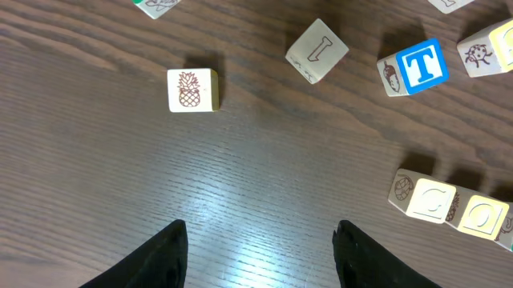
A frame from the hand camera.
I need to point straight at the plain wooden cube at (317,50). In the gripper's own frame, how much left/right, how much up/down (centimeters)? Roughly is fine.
Right by 4 centimeters and up by 5 centimeters

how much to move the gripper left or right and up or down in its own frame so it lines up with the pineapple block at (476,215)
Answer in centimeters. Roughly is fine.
Right by 16 centimeters and down by 6 centimeters

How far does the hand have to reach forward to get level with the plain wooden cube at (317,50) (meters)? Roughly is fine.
Roughly 0.11 meters

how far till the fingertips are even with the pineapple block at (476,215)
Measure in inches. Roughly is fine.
Roughly 3 inches

